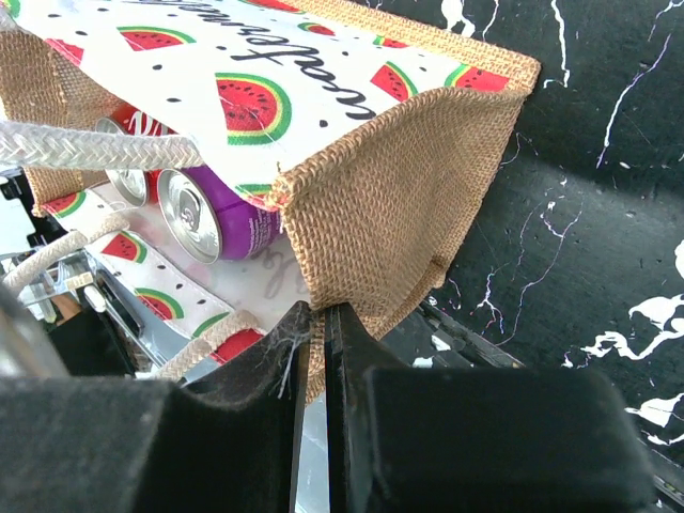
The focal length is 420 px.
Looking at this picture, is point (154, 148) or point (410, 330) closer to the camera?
point (154, 148)

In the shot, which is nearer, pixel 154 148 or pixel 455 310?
pixel 154 148

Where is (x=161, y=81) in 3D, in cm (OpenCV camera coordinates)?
(-5.8, -5.7, 13.3)

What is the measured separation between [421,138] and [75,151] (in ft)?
0.359

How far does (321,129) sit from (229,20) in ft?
0.327

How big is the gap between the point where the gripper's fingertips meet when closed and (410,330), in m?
0.185

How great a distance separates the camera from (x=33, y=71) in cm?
21.4

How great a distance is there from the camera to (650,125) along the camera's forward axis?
0.170 metres

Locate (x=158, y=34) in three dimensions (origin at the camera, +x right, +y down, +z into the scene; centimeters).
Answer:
(-7.1, -8.7, 16.1)

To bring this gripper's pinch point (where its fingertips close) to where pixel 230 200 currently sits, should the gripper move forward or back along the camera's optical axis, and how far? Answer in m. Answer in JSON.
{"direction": "forward", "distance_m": 0.050}

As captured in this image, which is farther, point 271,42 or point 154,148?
point 271,42

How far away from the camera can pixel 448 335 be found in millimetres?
298

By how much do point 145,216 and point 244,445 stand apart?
0.227 metres

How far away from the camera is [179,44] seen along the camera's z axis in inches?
6.18

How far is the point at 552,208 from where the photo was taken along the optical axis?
21.0 centimetres

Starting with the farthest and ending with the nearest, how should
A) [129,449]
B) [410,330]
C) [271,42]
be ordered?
1. [410,330]
2. [271,42]
3. [129,449]

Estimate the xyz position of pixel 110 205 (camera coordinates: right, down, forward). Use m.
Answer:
(-0.143, -0.034, 0.258)

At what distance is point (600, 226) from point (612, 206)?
11 mm

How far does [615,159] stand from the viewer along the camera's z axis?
0.183m

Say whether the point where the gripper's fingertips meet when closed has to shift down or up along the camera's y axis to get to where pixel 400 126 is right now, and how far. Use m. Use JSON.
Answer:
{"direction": "up", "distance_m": 0.060}

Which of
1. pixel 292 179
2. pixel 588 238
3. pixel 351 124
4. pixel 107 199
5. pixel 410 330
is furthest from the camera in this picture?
pixel 410 330

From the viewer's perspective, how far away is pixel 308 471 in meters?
0.582

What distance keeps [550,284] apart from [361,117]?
15.0 centimetres

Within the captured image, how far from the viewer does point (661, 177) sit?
0.175m

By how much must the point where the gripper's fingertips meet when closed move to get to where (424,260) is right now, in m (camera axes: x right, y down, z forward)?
(0.052, -0.017, 0.074)

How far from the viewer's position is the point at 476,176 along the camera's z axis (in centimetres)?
22.0

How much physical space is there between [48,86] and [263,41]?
13.4 cm
